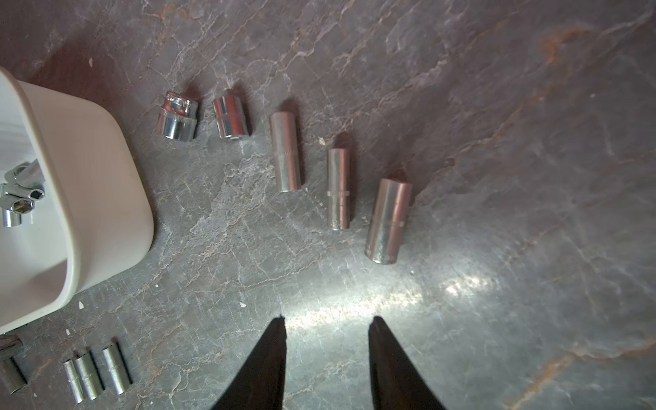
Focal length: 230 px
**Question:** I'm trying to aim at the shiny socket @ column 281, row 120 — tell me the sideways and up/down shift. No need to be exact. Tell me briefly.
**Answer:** Roughly 28mm left and 66mm up.

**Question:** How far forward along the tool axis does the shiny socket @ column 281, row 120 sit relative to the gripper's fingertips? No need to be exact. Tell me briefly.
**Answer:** 90mm from the fingertips.

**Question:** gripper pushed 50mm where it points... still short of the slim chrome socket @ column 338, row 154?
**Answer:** yep

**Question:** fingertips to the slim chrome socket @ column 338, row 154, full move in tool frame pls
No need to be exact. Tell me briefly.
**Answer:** You'd move 8mm right, 49mm up and 75mm forward.

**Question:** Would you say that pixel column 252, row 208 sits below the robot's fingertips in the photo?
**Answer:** Nope.

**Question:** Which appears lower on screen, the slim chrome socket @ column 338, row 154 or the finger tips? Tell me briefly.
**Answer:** In the photo, the finger tips appear lower than the slim chrome socket @ column 338, row 154.

